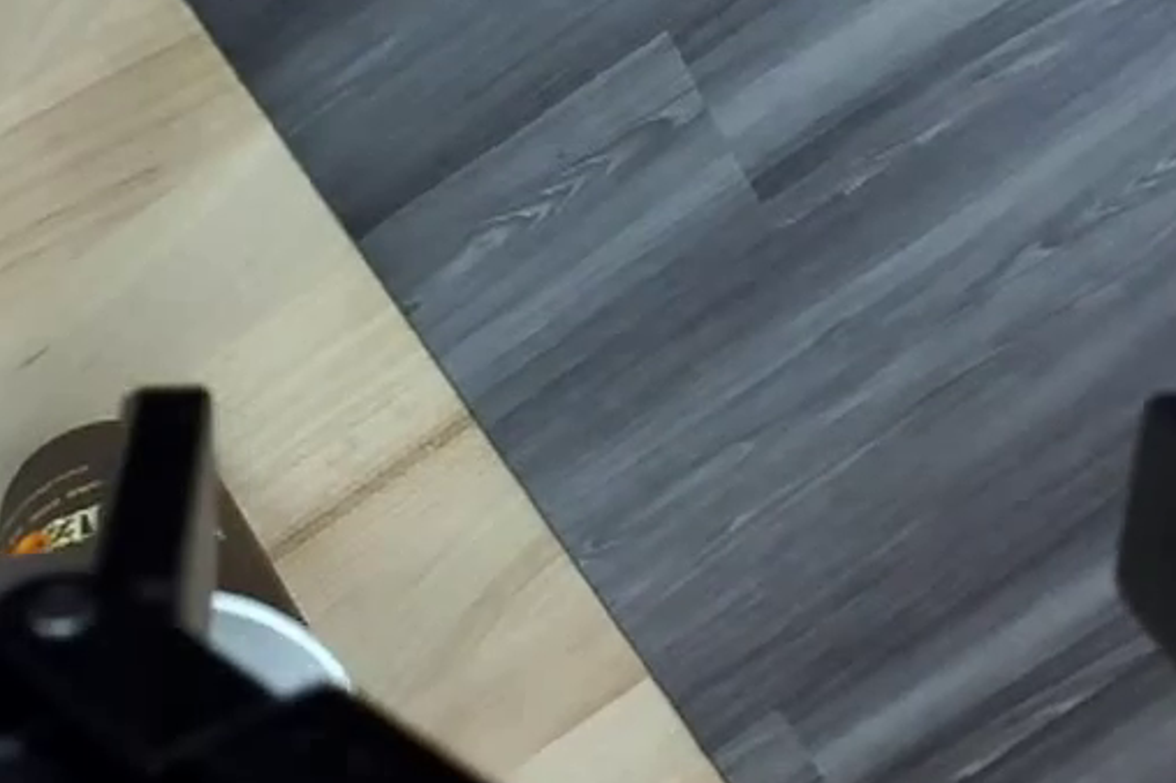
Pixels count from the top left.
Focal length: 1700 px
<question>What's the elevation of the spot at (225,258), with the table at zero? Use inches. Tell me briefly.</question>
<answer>Its height is 0.0 inches.</answer>
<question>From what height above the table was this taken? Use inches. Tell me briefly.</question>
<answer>It's 15.7 inches up.</answer>
